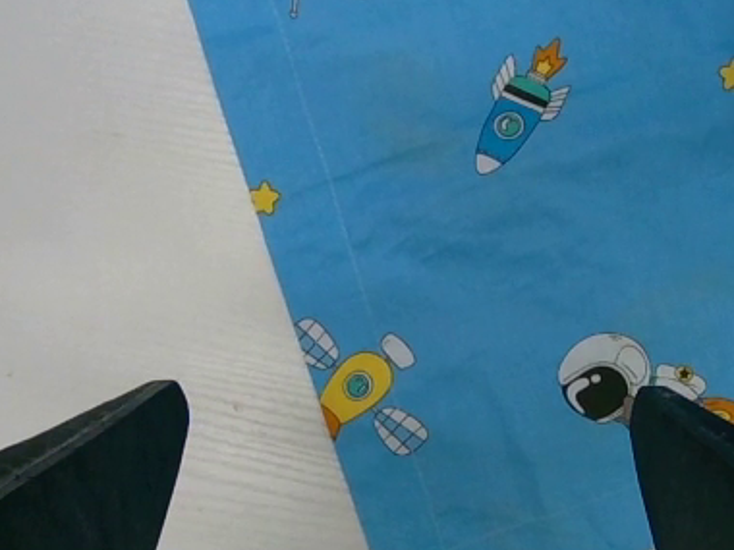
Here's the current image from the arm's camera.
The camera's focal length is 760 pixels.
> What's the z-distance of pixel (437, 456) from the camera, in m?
0.292 m
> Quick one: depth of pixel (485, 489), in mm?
292 mm
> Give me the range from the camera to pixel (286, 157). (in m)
0.292 m
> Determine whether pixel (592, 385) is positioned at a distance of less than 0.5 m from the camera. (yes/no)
Yes
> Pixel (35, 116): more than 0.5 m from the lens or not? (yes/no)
No
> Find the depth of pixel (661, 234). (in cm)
28.4 cm
